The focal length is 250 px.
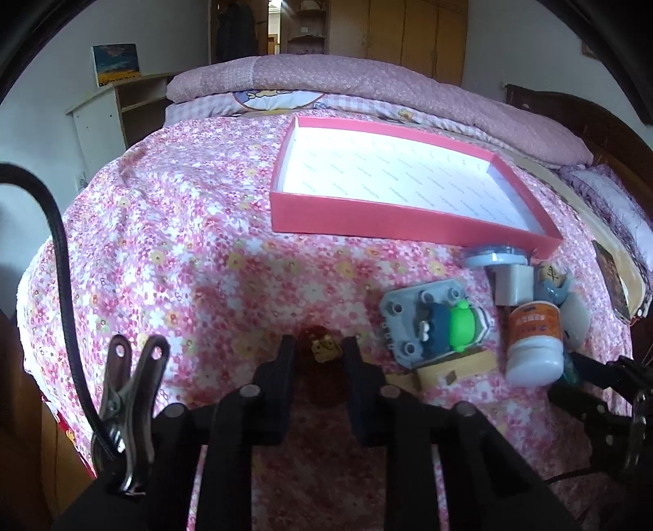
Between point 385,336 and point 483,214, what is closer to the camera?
point 385,336

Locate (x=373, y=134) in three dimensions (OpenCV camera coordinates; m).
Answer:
(0.071, -0.175, 0.262)

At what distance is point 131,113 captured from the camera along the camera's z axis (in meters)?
0.800

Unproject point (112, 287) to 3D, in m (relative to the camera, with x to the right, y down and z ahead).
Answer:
(-0.141, 0.005, 0.132)

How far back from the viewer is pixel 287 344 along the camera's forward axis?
11.0 cm

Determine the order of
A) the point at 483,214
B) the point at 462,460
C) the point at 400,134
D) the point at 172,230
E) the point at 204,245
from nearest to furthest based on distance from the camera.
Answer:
the point at 462,460 → the point at 204,245 → the point at 172,230 → the point at 483,214 → the point at 400,134

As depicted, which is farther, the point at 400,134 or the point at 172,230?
the point at 400,134

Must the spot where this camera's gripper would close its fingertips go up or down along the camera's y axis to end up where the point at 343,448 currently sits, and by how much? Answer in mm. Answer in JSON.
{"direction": "down", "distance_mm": 41}

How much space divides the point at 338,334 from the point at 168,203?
188mm

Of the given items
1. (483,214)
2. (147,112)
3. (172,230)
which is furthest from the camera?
(147,112)

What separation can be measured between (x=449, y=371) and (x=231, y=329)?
118 millimetres

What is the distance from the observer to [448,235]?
16.3cm

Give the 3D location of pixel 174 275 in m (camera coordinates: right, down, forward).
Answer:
(-0.090, -0.003, 0.141)

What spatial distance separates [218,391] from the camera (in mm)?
105

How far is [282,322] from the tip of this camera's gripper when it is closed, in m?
0.022

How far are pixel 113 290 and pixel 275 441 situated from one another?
0.148 meters

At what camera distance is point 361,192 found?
0.674 feet

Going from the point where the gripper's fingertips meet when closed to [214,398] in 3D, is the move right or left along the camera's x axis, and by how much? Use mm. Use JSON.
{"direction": "left", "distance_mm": 48}

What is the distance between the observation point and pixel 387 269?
158 mm

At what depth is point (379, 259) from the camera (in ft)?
0.538

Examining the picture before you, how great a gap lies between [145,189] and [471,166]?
16.12 inches

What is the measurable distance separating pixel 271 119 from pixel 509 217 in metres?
0.397

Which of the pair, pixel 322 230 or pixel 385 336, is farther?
pixel 322 230

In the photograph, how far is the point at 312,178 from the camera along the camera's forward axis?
0.213 m

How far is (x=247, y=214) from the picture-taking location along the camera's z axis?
17.6 cm

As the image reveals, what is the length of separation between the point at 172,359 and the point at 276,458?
0.073 metres

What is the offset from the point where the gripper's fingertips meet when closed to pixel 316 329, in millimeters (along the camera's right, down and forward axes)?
(0, -8, 0)
